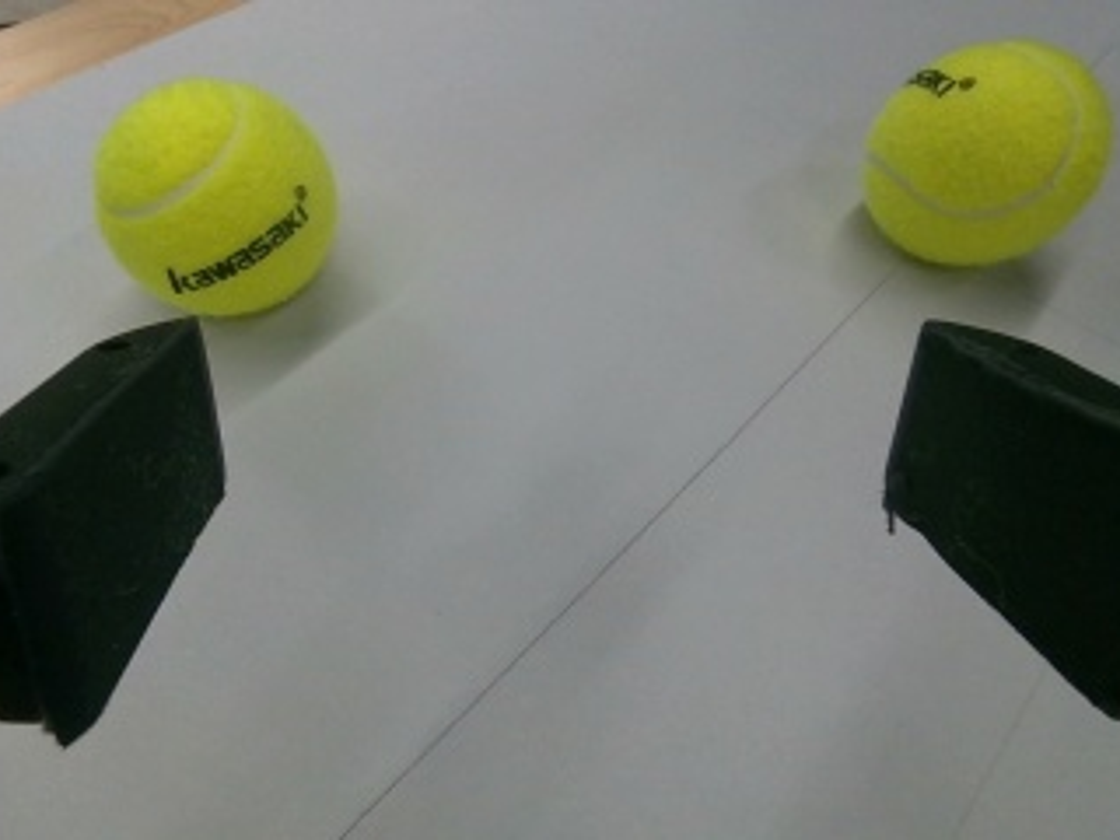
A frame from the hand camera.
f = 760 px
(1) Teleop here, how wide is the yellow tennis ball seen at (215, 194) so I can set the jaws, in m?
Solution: 0.061 meters, roughly.
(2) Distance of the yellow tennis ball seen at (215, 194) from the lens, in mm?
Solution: That's 192 millimeters.
